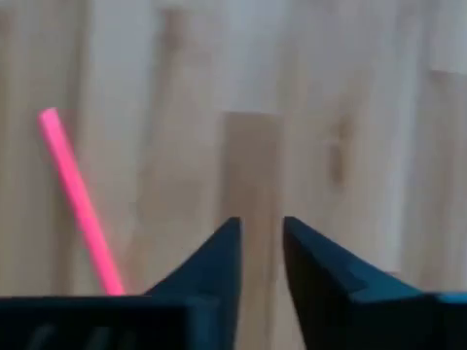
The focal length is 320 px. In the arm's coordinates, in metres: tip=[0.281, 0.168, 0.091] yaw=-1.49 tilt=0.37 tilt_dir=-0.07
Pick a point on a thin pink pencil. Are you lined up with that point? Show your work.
Thin pink pencil: at (53, 130)
Going straight down, the gripper lands at: (243, 203)
Gap right in the image ≈ -0.117 m
Gap up in the image ≈ 0.045 m
Image right, in the arm's axes = (cos(yaw), sin(yaw)) = (cos(-1.49), sin(-1.49)) = (0.081, -0.997)
Image up, in the arm's axes = (-sin(yaw), cos(yaw)) = (0.997, 0.081)
Move = gap right * image right + gap up * image up = -0.117 * (0.081, -0.997) + 0.045 * (0.997, 0.081) = (0.035, 0.120) m
Goal = tip + move = (0.281, 0.168) + (0.035, 0.120) = (0.316, 0.288) m
Length of the move = sqrt(0.035^2 + 0.120^2) = 0.125 m
Lined up (within 0.02 m)? 0.125 >= 0.02, so no
